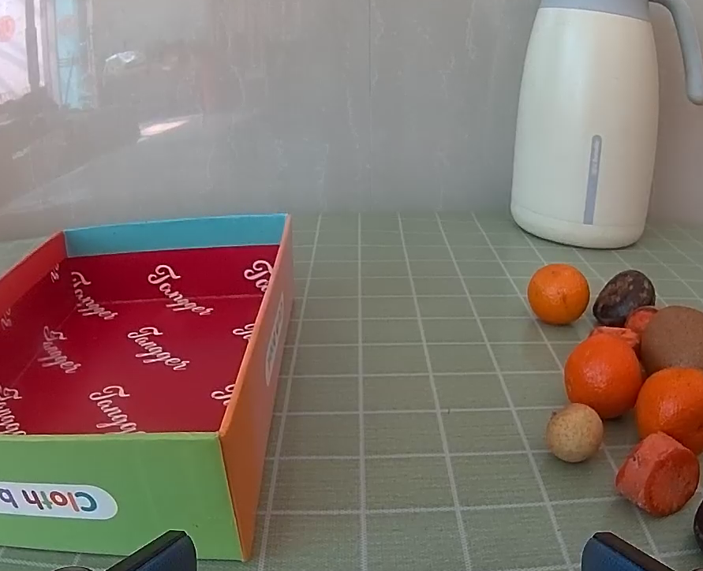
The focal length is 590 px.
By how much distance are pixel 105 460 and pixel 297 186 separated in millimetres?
475

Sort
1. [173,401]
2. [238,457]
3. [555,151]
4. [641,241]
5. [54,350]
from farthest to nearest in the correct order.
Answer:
[641,241] → [555,151] → [54,350] → [173,401] → [238,457]

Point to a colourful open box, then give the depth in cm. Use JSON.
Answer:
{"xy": [155, 466], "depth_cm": 17.0}

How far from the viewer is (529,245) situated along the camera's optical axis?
1.638ft

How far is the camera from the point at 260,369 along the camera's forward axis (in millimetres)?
240

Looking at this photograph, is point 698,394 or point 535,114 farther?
point 535,114

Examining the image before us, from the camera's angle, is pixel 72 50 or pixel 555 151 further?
pixel 72 50

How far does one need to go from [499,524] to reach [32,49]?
2.154 feet

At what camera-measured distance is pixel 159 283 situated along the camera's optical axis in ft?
1.309

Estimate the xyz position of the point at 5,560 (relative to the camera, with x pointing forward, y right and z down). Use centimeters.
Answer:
(18.4, -14.0, 10.0)

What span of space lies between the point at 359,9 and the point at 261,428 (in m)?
0.462

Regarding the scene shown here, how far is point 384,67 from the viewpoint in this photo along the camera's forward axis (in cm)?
56.8

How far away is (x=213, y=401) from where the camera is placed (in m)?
0.286

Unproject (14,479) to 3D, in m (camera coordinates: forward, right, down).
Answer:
(0.173, -0.119, 0.061)

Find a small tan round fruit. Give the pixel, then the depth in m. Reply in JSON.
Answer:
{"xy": [573, 433], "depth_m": 0.227}

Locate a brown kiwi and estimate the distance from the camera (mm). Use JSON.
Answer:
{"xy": [686, 350], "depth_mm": 254}

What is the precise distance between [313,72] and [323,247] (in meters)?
0.202

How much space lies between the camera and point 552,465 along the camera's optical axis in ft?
0.776

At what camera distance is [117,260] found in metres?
0.392

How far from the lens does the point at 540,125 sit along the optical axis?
479mm
